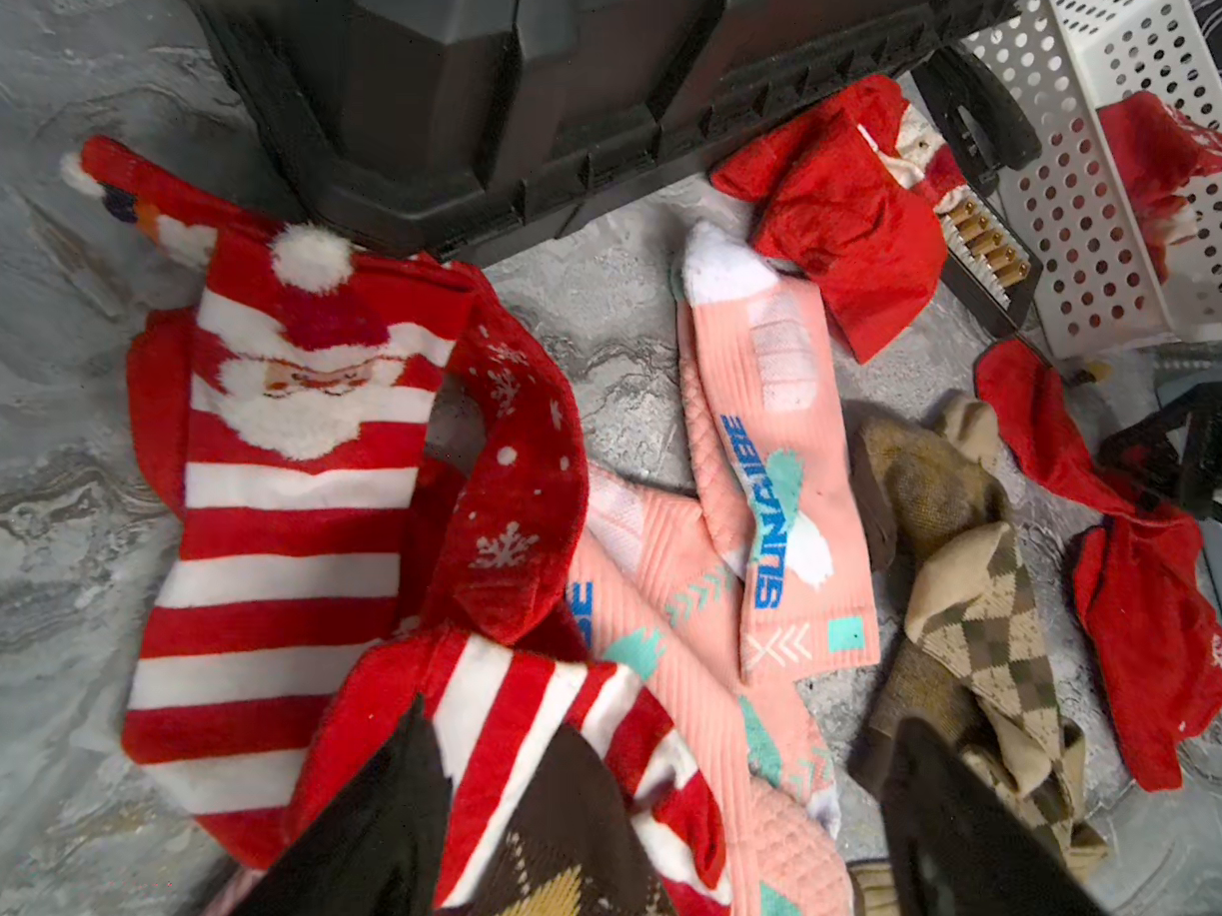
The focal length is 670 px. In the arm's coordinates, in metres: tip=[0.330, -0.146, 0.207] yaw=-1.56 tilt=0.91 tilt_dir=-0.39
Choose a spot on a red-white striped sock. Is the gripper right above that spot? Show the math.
Red-white striped sock: pixel (492, 725)
Where the gripper would land: (488, 699)
Offset right in the picture ≈ 0.002 m
Offset up in the picture ≈ -0.007 m
Picture right, in the arm's axes = (cos(yaw), sin(yaw)) = (cos(-1.56), sin(-1.56)) = (0.011, -1.000)
Picture up, in the arm's axes = (-sin(yaw), cos(yaw)) = (1.000, 0.011)
Move = offset right * picture right + offset up * picture up = 0.002 * (0.011, -1.000) + (-0.007) * (1.000, 0.011) = (-0.007, -0.002) m
Goal = tip + move = (0.330, -0.146) + (-0.007, -0.002) = (0.323, -0.148) m
Length of the move = sqrt((-0.007)^2 + (-0.002)^2) = 0.007 m
Lined up (within 0.02 m)? 0.007 < 0.02, so yes
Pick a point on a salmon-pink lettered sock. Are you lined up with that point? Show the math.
Salmon-pink lettered sock: pixel (771, 477)
Where the gripper would land: (488, 699)
Offset right in the picture ≈ 0.133 m
Offset up in the picture ≈ 0.082 m
Picture right, in the arm's axes = (cos(yaw), sin(yaw)) = (cos(-1.56), sin(-1.56)) = (0.011, -1.000)
Picture up, in the arm's axes = (-sin(yaw), cos(yaw)) = (1.000, 0.011)
Move = offset right * picture right + offset up * picture up = 0.133 * (0.011, -1.000) + 0.082 * (1.000, 0.011) = (0.083, -0.132) m
Goal = tip + move = (0.330, -0.146) + (0.083, -0.132) = (0.413, -0.278) m
Length of the move = sqrt(0.083^2 + (-0.132)^2) = 0.156 m
Lined up (within 0.02 m)? 0.156 >= 0.02, so no
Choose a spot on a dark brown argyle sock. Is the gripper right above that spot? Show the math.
Dark brown argyle sock: pixel (566, 853)
Where the gripper would land: (488, 699)
Offset right in the picture ≈ 0.032 m
Offset up in the picture ≈ -0.043 m
Picture right, in the arm's axes = (cos(yaw), sin(yaw)) = (cos(-1.56), sin(-1.56)) = (0.011, -1.000)
Picture up, in the arm's axes = (-sin(yaw), cos(yaw)) = (1.000, 0.011)
Move = offset right * picture right + offset up * picture up = 0.032 * (0.011, -1.000) + (-0.043) * (1.000, 0.011) = (-0.043, -0.032) m
Goal = tip + move = (0.330, -0.146) + (-0.043, -0.032) = (0.287, -0.178) m
Length of the move = sqrt((-0.043)^2 + (-0.032)^2) = 0.054 m
Lined up (within 0.02 m)? 0.054 >= 0.02, so no
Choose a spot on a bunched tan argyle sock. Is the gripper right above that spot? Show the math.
Bunched tan argyle sock: pixel (981, 622)
Where the gripper would land: (488, 699)
Offset right in the picture ≈ 0.264 m
Offset up in the picture ≈ 0.021 m
Picture right, in the arm's axes = (cos(yaw), sin(yaw)) = (cos(-1.56), sin(-1.56)) = (0.011, -1.000)
Picture up, in the arm's axes = (-sin(yaw), cos(yaw)) = (1.000, 0.011)
Move = offset right * picture right + offset up * picture up = 0.264 * (0.011, -1.000) + 0.021 * (1.000, 0.011) = (0.024, -0.264) m
Goal = tip + move = (0.330, -0.146) + (0.024, -0.264) = (0.354, -0.410) m
Length of the move = sqrt(0.024^2 + (-0.264)^2) = 0.265 m
Lined up (within 0.02 m)? 0.265 >= 0.02, so no
